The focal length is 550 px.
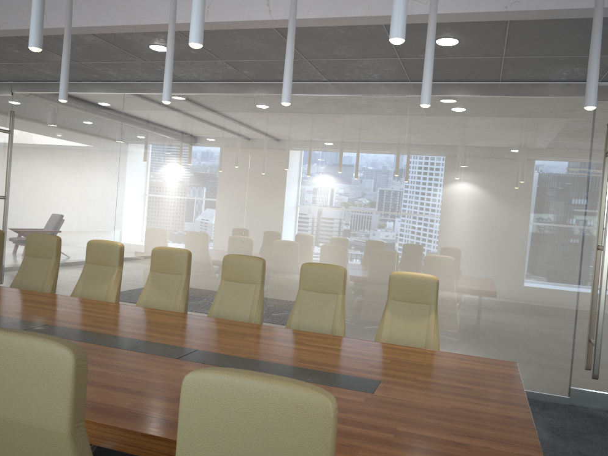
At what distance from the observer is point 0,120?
330 inches

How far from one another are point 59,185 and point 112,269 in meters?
3.08

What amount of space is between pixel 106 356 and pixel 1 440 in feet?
5.25

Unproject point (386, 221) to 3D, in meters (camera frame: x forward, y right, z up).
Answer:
(6.56, 1.00, 0.08)

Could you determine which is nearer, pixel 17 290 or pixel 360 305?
pixel 17 290

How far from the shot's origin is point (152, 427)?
7.53ft

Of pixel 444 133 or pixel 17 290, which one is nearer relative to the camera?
pixel 17 290

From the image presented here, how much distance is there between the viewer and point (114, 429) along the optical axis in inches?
89.7

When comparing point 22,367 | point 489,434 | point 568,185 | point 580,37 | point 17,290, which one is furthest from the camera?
point 568,185

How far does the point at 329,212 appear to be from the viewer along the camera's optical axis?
6771 mm

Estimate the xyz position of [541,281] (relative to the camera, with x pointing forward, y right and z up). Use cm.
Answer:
(603, 263, -59)

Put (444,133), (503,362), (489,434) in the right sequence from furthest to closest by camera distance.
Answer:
1. (444,133)
2. (503,362)
3. (489,434)

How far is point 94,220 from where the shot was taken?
784 cm

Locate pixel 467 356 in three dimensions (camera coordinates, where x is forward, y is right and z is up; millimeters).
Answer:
(4016, 1203, -943)

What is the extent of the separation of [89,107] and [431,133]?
4.87 m

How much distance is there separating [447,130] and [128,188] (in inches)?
172

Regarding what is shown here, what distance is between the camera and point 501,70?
18.6 feet

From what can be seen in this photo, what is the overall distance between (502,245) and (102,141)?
219 inches

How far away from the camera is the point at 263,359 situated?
349cm

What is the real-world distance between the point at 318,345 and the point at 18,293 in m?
2.99

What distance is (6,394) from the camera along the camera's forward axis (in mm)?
1660

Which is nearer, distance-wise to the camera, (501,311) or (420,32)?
(420,32)

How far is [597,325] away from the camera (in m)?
5.69
